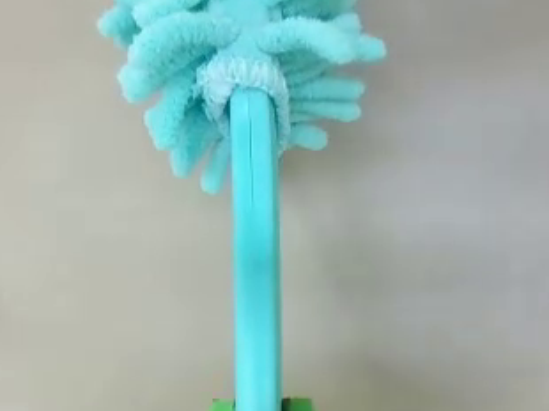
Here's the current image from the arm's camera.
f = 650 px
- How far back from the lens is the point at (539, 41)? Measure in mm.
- 261 millimeters
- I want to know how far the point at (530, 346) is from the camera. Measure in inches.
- 10.0 inches
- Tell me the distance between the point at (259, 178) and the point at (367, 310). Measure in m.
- 0.164 meters
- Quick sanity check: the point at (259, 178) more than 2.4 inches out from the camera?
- yes
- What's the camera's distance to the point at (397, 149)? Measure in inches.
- 10.9 inches
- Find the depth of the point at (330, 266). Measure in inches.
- 11.1 inches
